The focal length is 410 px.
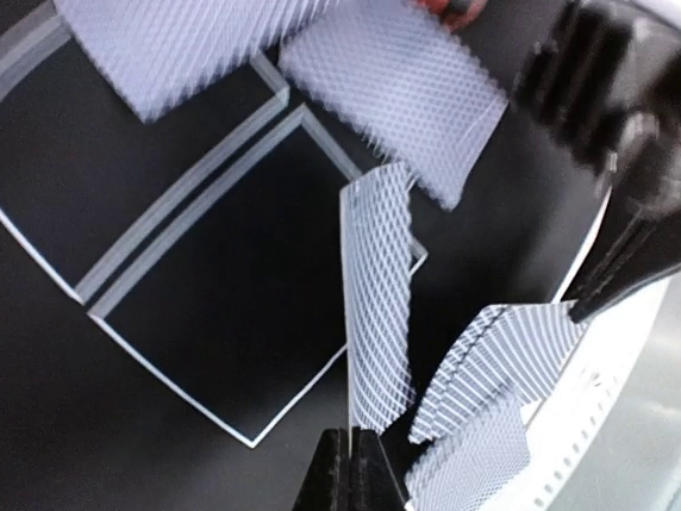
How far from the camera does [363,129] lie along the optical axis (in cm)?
13.5

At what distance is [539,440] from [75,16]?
291mm

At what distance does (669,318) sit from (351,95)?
1.085ft

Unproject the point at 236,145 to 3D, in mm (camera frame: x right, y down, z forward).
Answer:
(-33, -34, 122)

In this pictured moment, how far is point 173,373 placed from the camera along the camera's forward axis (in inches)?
4.72

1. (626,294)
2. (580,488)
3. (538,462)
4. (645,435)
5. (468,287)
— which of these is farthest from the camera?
(645,435)

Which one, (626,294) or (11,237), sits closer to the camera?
(11,237)

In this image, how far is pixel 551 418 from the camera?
20.2cm

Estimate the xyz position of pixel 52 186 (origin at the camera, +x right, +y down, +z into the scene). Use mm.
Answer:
(-87, -20, 100)

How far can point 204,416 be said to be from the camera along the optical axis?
12.5cm

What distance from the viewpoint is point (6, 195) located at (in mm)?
94

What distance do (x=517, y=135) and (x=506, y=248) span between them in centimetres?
5.3

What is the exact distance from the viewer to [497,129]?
164mm

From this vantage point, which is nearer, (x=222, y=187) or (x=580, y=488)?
(x=222, y=187)

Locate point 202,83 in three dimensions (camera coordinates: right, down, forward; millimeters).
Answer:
(-43, -53, 114)

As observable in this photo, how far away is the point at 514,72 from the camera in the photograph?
0.17 m

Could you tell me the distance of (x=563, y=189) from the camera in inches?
7.37

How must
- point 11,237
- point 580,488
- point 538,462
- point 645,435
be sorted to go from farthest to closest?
point 645,435
point 580,488
point 538,462
point 11,237

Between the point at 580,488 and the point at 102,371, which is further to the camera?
the point at 580,488

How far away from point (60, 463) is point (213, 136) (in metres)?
0.12

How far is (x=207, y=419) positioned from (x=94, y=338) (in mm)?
46

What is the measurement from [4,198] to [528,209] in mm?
208

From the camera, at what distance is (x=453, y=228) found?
15.8 cm
